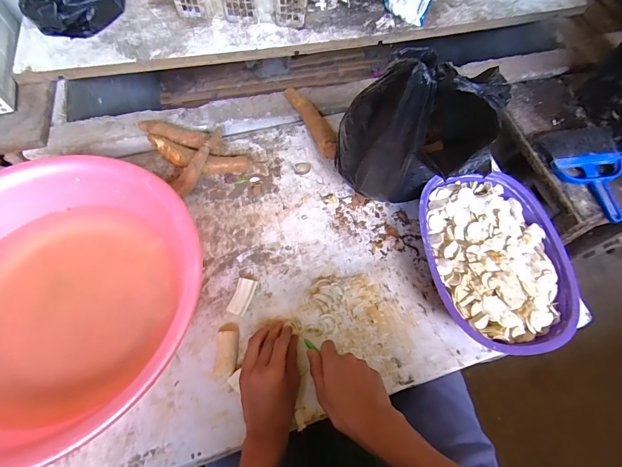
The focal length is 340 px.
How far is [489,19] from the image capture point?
33.53 inches

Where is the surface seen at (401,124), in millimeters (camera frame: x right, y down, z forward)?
(110, -132, 406)

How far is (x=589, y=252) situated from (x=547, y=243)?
651 millimetres

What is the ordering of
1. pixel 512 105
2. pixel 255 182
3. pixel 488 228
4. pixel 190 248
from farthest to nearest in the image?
1. pixel 512 105
2. pixel 255 182
3. pixel 488 228
4. pixel 190 248

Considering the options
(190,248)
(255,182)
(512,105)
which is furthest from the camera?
(512,105)

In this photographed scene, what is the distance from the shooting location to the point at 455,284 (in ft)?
1.633

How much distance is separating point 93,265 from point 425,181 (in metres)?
0.576

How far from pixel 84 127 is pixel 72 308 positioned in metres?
0.373

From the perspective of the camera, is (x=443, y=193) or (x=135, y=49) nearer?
(x=443, y=193)

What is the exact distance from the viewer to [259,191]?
65.2cm

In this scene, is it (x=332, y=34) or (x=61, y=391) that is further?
(x=332, y=34)

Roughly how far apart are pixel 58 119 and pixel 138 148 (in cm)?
17.4

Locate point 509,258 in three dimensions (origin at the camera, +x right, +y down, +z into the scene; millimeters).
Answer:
(302, 38, 507)

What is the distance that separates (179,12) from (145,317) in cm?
69.7

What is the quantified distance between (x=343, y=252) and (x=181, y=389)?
32.1cm

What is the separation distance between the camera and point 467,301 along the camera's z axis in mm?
491

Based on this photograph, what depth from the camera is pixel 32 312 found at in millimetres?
538

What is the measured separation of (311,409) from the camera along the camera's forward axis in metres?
0.487

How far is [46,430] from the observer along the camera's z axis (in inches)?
18.01

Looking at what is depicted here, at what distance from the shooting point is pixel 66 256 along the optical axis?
1.882ft

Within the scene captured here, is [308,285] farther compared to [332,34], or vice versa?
[332,34]

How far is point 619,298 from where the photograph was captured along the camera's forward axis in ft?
3.960

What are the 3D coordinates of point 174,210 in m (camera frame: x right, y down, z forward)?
(-0.199, -0.033, 0.503)
